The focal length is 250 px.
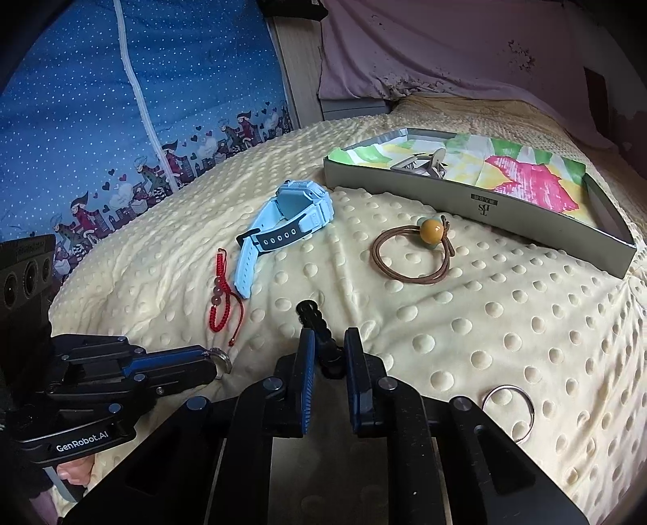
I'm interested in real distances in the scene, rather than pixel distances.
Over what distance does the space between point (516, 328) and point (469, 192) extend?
0.12m

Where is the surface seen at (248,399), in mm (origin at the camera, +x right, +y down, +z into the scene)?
(-24, 40, 69)

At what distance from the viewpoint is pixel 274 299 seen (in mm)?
157

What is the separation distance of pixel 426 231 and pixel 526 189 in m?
0.21

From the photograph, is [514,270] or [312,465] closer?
[312,465]

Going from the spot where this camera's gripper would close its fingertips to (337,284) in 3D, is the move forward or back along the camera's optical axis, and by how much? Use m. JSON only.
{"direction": "forward", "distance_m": 0.023}

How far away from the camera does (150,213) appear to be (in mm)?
352

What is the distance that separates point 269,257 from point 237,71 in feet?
3.52

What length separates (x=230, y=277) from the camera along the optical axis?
0.602 feet

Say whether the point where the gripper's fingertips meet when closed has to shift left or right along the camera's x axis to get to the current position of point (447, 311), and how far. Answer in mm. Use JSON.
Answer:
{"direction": "right", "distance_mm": 63}

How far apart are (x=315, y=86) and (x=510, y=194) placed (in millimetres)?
1469

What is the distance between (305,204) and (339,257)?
61mm

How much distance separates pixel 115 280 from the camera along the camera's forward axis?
21.9cm

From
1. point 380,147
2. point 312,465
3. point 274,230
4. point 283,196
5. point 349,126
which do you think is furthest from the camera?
point 349,126

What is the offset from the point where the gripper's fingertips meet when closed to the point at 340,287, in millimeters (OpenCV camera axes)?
(8, -27, 20)

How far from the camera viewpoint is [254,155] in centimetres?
42.8

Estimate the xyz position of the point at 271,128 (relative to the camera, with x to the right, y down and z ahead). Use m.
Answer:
(-0.247, -0.666, 0.997)

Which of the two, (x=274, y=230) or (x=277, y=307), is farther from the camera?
(x=274, y=230)

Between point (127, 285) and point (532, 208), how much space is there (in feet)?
1.24

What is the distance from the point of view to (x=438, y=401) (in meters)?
0.07

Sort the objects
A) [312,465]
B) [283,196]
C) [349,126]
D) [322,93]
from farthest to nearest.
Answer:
[322,93], [349,126], [283,196], [312,465]

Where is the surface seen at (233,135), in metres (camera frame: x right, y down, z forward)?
(-0.377, -0.565, 0.861)

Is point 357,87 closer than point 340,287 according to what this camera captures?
No

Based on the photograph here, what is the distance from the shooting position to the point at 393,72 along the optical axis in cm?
99.5

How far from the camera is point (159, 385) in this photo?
4.07 inches

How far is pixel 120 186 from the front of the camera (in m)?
0.57

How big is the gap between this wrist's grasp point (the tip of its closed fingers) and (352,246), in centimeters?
7.1
